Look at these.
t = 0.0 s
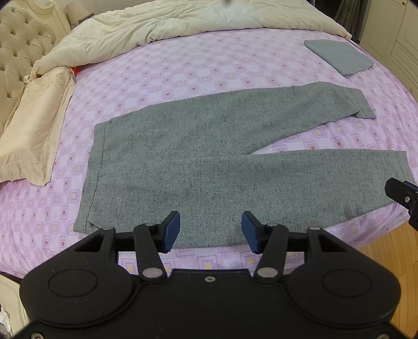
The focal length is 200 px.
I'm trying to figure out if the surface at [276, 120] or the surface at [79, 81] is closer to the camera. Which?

the surface at [276, 120]

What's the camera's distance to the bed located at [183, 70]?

around 0.535 metres

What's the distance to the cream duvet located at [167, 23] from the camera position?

around 0.651 metres

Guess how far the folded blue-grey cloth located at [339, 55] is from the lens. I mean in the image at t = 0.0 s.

around 0.526 metres

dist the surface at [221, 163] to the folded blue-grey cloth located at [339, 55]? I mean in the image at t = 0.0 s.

around 0.655 metres

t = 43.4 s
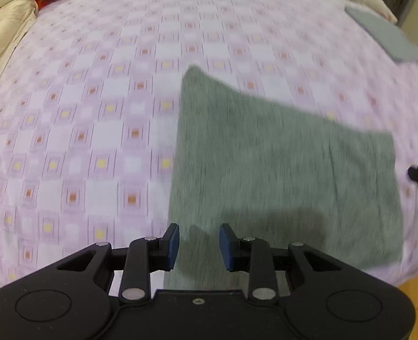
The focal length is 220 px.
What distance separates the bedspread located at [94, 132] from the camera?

around 0.222 metres

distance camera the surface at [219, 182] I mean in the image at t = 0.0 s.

around 0.355 metres

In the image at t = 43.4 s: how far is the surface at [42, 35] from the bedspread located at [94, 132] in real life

around 0.362 metres

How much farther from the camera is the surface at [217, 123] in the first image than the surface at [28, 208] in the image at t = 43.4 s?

0.238 metres

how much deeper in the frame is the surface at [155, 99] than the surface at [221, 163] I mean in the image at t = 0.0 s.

around 0.124 metres

